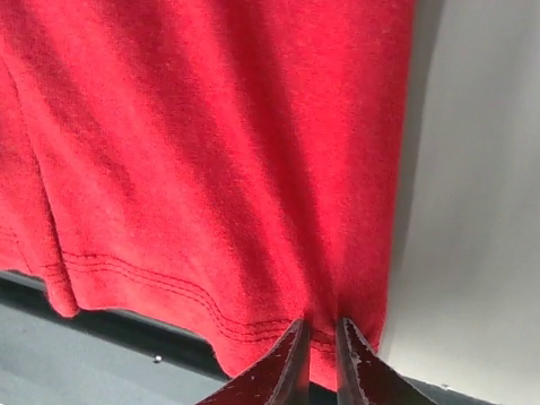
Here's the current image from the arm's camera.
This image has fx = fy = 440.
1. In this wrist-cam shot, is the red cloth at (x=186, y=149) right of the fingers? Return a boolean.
false
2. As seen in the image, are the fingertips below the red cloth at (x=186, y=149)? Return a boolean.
True.
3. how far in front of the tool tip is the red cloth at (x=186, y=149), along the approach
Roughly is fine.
2 cm in the pointing direction.
